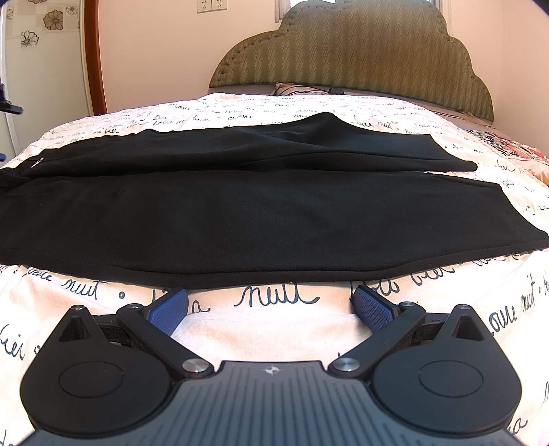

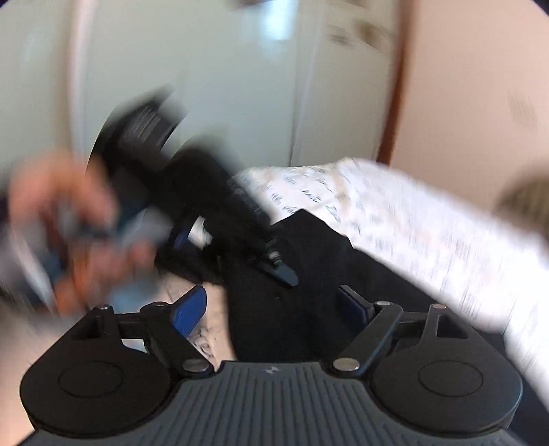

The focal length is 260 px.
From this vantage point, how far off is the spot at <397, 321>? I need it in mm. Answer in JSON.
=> {"result_mm": 78}
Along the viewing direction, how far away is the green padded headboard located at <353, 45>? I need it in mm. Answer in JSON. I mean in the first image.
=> {"result_mm": 1171}
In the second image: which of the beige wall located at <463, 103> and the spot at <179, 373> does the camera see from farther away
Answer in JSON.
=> {"result": "beige wall located at <463, 103>"}
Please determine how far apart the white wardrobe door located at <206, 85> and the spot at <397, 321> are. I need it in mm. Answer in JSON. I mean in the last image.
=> {"result_mm": 756}
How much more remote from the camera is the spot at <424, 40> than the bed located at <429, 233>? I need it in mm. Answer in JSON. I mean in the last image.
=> {"result_mm": 643}
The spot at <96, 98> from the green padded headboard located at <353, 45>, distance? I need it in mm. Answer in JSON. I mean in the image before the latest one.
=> {"result_mm": 1658}
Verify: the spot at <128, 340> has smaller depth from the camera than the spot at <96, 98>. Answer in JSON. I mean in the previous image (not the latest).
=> {"result": true}
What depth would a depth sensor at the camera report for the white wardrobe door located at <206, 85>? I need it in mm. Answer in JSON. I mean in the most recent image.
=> {"result_mm": 627}
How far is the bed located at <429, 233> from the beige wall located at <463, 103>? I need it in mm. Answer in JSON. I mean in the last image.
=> {"result_mm": 1251}
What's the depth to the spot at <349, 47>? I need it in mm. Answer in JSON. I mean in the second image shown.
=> {"result_mm": 905}
